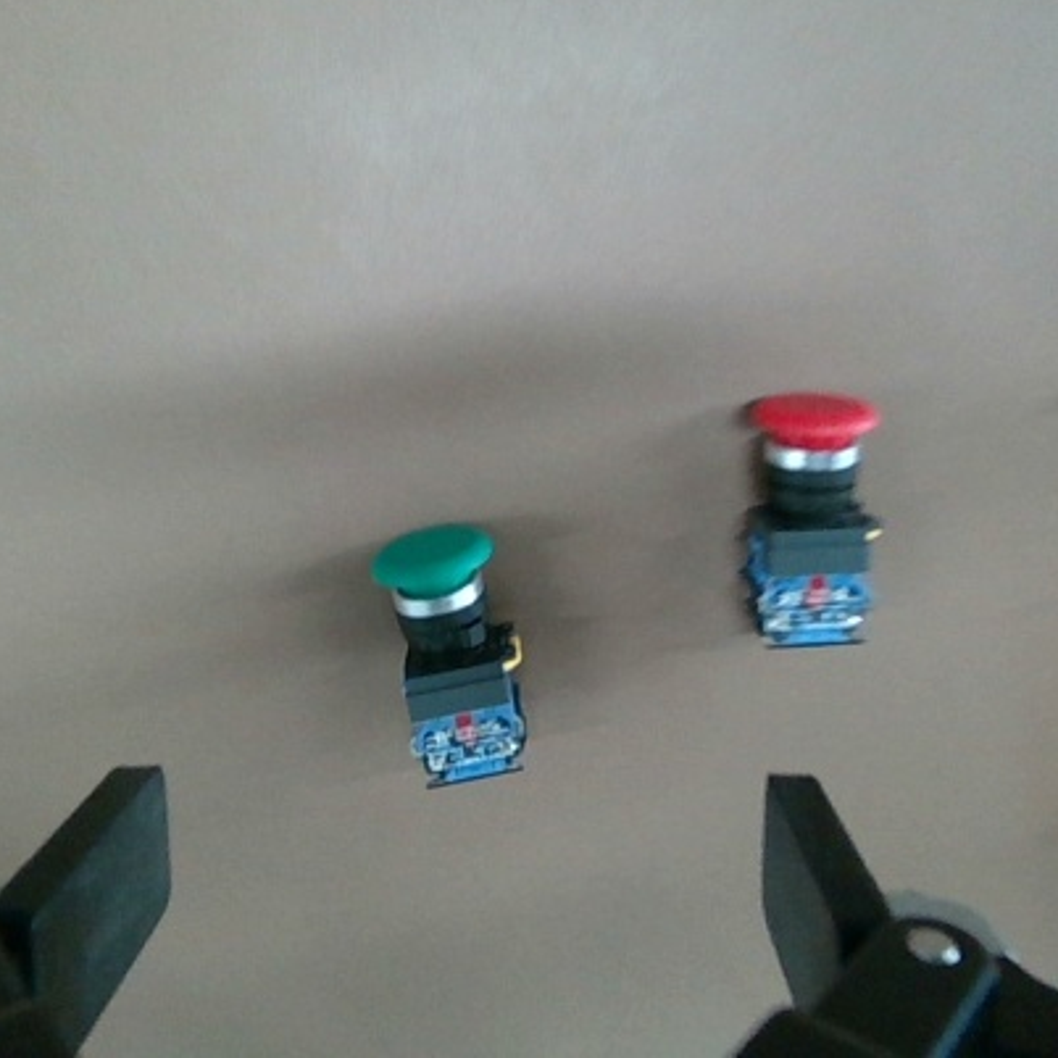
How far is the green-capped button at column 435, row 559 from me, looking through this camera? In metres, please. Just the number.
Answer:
0.322
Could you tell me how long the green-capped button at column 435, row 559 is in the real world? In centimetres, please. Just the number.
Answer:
3.9
